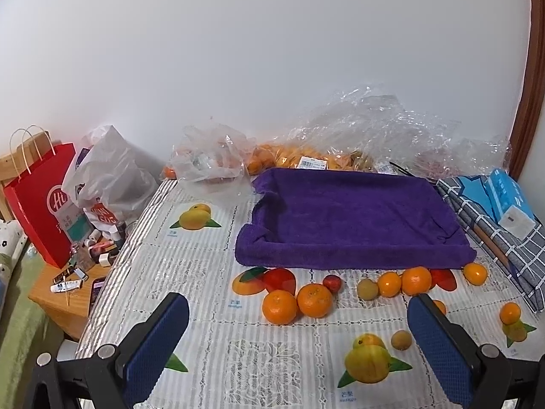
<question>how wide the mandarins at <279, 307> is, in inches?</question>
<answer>Maybe 1.6 in.</answer>
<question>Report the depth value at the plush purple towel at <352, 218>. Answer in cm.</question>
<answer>44.1 cm from the camera.</answer>
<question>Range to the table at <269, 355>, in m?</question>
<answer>Roughly 0.254 m from the viewpoint.</answer>
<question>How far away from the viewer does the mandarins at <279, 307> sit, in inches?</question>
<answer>Looks like 10.9 in.</answer>
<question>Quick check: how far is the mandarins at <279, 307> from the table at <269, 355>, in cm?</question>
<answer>Roughly 5.6 cm in a straight line.</answer>
